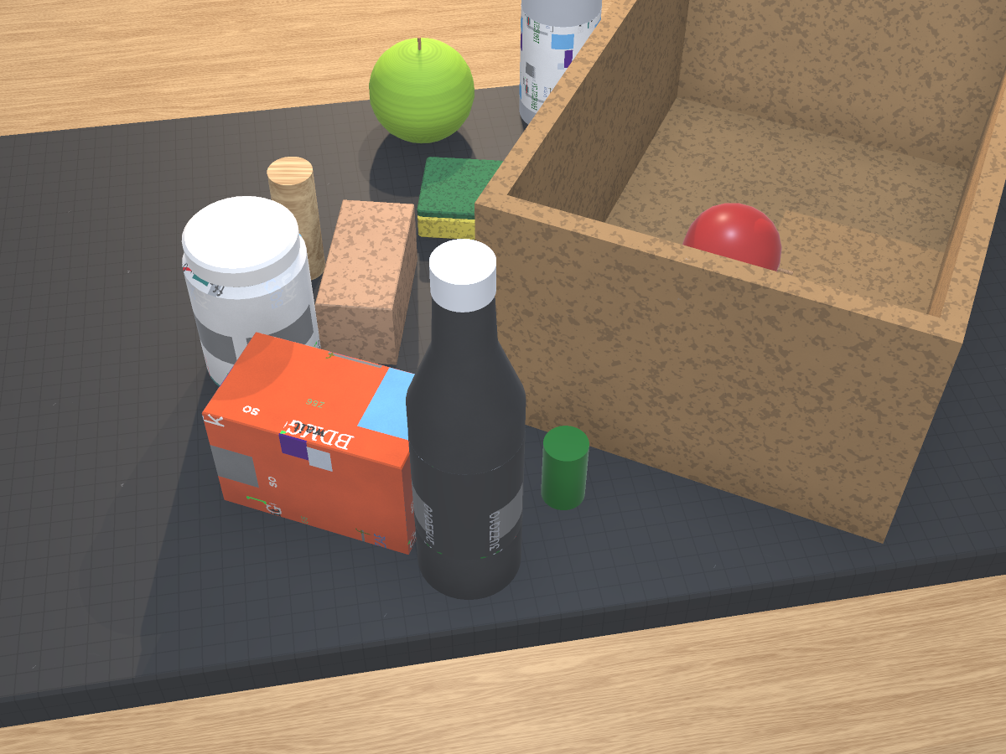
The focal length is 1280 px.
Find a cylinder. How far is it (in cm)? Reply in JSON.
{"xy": [564, 467], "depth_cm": 73.1}
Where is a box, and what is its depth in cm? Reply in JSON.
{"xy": [368, 281], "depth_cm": 81.7}
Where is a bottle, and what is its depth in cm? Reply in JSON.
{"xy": [466, 433], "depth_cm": 61.3}
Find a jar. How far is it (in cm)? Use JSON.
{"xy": [246, 278], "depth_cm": 73.8}
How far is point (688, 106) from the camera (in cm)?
102.6
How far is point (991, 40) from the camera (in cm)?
89.6
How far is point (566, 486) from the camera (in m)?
0.743
